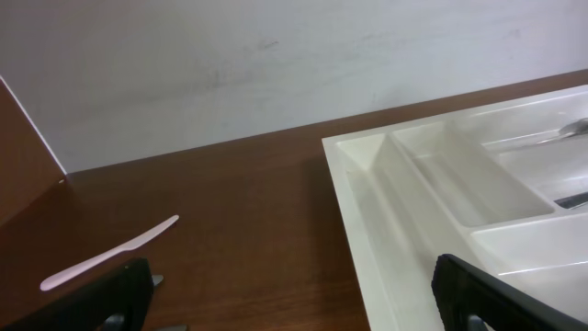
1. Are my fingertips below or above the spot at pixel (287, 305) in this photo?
Above.
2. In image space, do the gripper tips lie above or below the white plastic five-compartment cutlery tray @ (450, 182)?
Below.
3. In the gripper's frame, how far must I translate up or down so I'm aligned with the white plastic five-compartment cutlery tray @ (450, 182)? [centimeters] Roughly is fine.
Down 11 centimetres.
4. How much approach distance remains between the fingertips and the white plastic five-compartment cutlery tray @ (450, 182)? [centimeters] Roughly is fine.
25 centimetres.
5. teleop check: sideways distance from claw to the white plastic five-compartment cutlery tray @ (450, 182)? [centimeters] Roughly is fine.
Right 19 centimetres.
